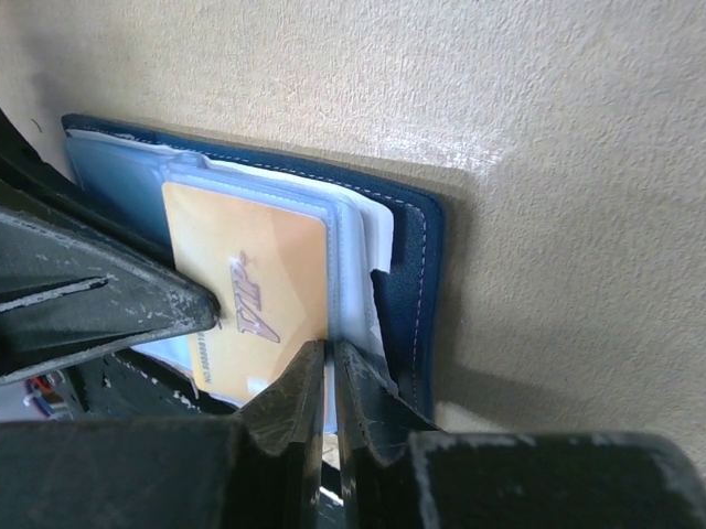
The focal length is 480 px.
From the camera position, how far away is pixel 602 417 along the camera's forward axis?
0.372 feet

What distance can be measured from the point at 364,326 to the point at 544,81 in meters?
0.08

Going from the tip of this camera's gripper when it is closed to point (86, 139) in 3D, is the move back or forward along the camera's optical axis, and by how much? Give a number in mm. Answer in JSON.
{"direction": "forward", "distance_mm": 24}

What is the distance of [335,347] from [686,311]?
82 mm

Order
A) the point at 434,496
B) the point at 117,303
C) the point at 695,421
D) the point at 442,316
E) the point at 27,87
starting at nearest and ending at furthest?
the point at 434,496 < the point at 695,421 < the point at 442,316 < the point at 117,303 < the point at 27,87

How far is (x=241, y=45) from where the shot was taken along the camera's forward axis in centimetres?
12.2

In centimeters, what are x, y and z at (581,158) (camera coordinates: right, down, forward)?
(4.3, -2.0, 9.0)

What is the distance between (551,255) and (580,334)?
0.065 feet

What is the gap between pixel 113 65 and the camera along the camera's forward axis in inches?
6.07

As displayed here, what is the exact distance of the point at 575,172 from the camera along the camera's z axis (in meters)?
0.09

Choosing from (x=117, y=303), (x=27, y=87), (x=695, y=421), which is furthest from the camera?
(x=27, y=87)

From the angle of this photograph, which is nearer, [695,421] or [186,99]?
[695,421]

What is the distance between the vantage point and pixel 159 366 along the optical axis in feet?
0.84

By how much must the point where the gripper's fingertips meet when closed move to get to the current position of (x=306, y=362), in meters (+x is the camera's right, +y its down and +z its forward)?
(-0.005, -0.004, -0.030)

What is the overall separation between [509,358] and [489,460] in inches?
3.73

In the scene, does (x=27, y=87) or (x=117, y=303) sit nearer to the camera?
(x=117, y=303)

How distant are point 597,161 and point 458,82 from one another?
1.20 inches

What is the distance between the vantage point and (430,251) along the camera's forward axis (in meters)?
0.12

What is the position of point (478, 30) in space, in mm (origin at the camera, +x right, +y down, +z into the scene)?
(23, -44, 90)

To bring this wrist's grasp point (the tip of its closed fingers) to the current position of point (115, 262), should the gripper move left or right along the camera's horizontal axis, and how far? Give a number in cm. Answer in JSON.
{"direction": "left", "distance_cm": 6.7}

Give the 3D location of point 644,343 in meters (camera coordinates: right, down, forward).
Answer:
(0.060, 0.016, 0.100)

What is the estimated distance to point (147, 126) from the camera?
0.16m

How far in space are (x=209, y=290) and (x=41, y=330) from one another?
0.188ft

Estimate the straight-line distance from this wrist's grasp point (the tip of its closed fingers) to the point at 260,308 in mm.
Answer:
27

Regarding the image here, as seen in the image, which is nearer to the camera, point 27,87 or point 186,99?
point 186,99

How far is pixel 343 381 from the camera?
10.9 cm

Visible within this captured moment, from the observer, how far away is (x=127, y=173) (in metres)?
0.16
